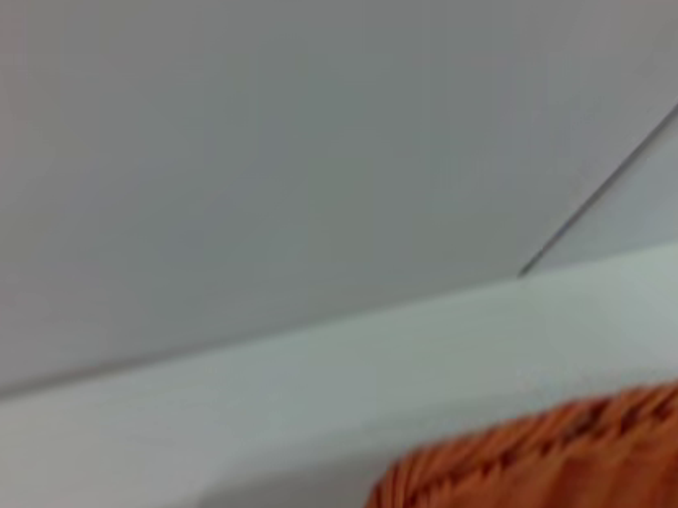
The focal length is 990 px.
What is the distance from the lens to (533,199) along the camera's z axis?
14.50 inches

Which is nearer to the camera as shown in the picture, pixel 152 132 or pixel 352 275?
pixel 152 132

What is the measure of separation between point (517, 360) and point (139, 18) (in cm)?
26.5

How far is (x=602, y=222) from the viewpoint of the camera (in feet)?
1.388

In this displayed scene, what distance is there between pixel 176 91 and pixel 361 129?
0.066m

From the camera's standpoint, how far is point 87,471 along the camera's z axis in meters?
0.317

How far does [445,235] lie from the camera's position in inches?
14.14

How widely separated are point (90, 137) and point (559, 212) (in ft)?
0.730

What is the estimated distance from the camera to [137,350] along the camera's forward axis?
32.5 centimetres

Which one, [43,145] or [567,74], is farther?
[567,74]

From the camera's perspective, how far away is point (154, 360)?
13.25 inches

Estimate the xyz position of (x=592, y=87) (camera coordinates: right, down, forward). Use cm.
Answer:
(7.9, -5.2, 31.5)

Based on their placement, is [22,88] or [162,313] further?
[162,313]

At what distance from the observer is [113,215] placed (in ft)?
0.819

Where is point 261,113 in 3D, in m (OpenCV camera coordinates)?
(-0.019, -0.035, 0.243)

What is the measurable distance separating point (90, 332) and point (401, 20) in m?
0.134

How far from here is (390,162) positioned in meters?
0.294

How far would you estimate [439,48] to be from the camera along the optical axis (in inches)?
10.07

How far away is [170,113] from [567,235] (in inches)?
9.25

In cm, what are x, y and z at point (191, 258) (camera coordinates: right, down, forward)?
(-4.3, 0.1, 28.6)

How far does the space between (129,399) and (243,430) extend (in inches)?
1.65
